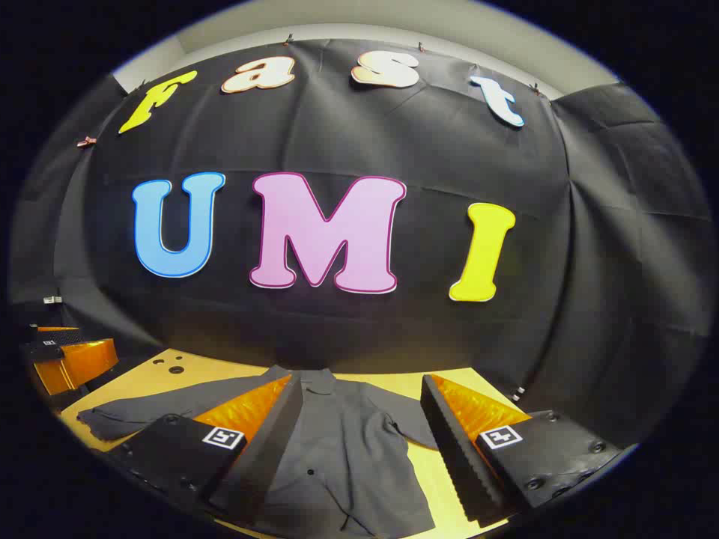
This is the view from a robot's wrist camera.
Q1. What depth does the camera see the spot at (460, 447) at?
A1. 6.0 cm

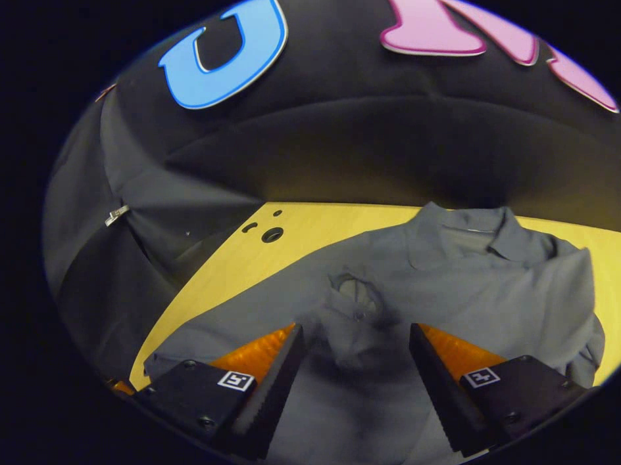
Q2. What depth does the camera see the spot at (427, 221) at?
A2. 33.7 cm

